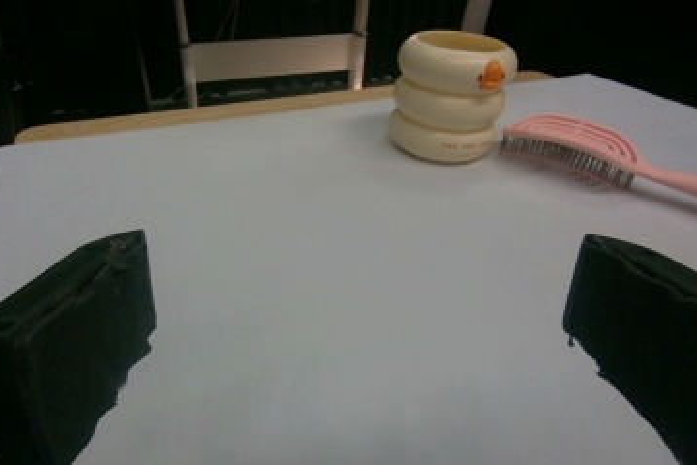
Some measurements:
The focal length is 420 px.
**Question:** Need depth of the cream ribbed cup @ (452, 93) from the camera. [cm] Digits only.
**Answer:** 35.5

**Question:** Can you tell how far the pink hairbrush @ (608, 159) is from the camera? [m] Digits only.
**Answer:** 0.358

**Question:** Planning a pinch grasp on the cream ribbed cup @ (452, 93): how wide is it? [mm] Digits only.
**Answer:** 99

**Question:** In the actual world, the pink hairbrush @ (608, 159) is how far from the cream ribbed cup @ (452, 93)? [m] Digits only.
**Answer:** 0.147

